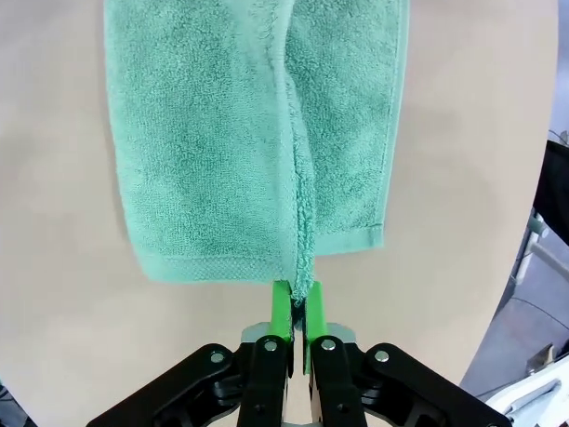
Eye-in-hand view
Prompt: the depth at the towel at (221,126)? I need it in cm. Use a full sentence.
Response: The towel at (221,126) has a depth from the camera of 19.1 centimeters.

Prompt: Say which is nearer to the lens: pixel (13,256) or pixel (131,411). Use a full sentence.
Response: For pixel (13,256) versus pixel (131,411), closer to the camera is pixel (131,411).

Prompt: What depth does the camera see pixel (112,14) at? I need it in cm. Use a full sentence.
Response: Pixel (112,14) appears at a camera distance of 15.2 centimeters.

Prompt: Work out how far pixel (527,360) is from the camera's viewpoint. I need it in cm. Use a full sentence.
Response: Pixel (527,360) has a depth from the camera of 198.4 centimeters.

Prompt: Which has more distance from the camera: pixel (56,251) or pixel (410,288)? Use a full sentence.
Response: Comparing how far pixel (410,288) and pixel (56,251) are from the camera, the farther is pixel (410,288).

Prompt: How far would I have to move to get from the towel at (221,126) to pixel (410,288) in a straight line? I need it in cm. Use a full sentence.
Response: The estimated distance from pixel (410,288) to the towel at (221,126) is 20.5 centimeters.

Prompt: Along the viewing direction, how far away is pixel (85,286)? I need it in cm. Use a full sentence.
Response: The camera is separated from pixel (85,286) by 22.8 centimeters.

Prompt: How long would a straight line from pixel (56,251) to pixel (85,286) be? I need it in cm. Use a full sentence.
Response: A string stretched from pixel (56,251) to pixel (85,286) would measure 3.7 centimeters.

